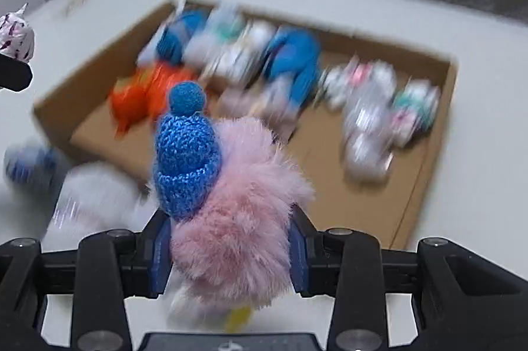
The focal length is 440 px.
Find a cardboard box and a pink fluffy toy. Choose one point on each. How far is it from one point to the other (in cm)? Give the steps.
Cardboard box: at (73, 114), depth ≈ 39.5 cm
Pink fluffy toy: at (226, 186), depth ≈ 12.3 cm
Offset in the image plane ≈ 14.8 cm
Depth offset = 39.5 - 12.3 = 27.2 cm
Straight-line distance = √(offset in the image plane² + depth offset²) = √(14.8² + 27.2²) = 31.0 cm
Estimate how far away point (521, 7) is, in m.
0.955
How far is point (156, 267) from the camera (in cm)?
9.6
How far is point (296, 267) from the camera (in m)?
0.105
